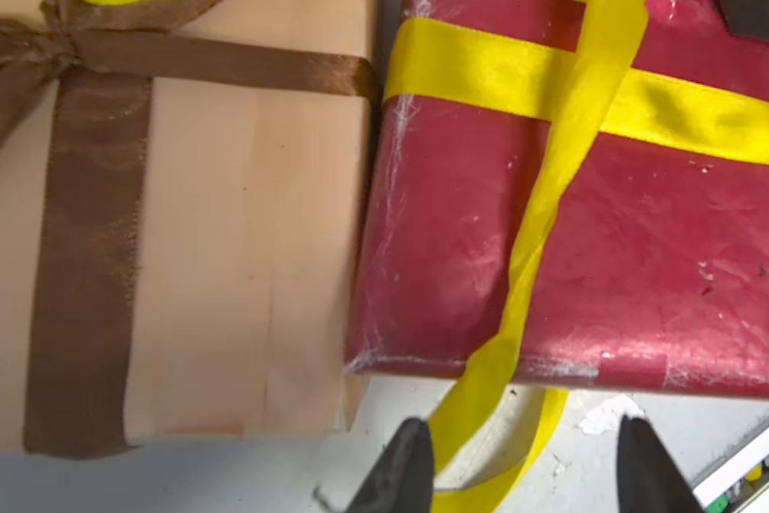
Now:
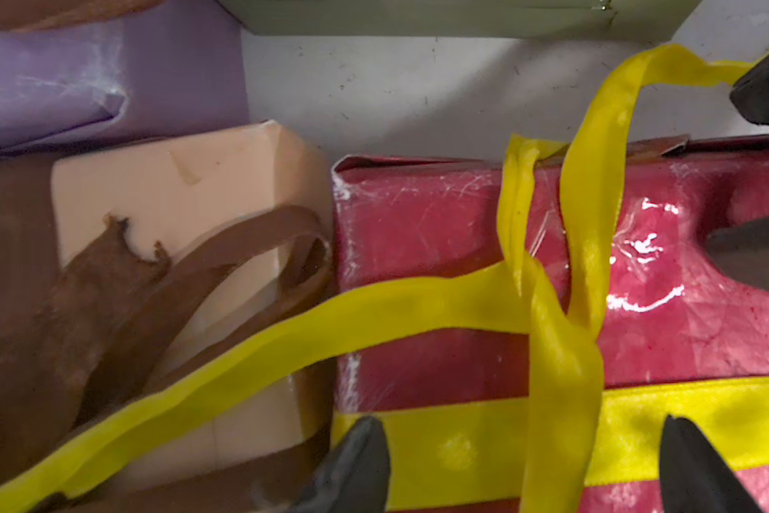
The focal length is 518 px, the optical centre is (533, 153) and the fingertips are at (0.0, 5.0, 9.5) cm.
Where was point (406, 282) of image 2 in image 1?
out of view
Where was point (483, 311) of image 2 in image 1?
out of view
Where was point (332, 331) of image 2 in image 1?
out of view
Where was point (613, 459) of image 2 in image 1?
[630, 118]
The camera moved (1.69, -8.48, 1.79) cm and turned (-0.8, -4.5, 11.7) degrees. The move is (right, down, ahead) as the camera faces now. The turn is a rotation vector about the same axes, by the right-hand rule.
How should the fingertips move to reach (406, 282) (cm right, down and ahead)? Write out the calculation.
In image 1: out of view, so can't triangulate
Depth by eye ≈ 12.2 cm
Right of the camera ≈ -3.0 cm
Down from the camera ≈ 2.8 cm
Offset = (right, down, depth) - fingertips = (-3.0, 2.8, 12.2) - (0.0, 5.0, 9.5) = (-3.0, -2.2, 2.7) cm
If I closed now, would that point be between the fingertips? no
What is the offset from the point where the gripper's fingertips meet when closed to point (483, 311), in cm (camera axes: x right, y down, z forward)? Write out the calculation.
In image 1: out of view, so can't triangulate
Depth by eye ≈ 12.2 cm
Right of the camera ≈ -1.2 cm
Down from the camera ≈ 3.5 cm
Offset = (right, down, depth) - fingertips = (-1.2, 3.5, 12.2) - (0.0, 5.0, 9.5) = (-1.2, -1.5, 2.7) cm
If I closed now, would that point be between the fingertips? no
